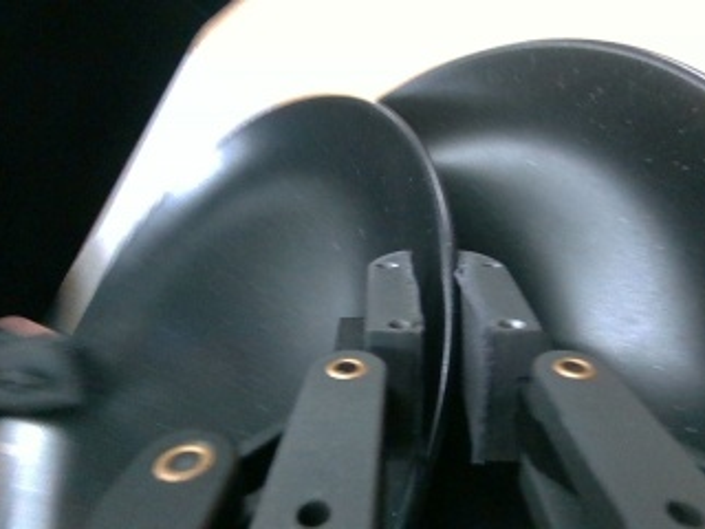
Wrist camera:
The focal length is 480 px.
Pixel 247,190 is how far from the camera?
22 centimetres

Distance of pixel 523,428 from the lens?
7 centimetres

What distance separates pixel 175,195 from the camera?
24 centimetres

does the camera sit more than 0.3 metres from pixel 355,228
No

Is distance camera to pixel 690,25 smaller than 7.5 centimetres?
No

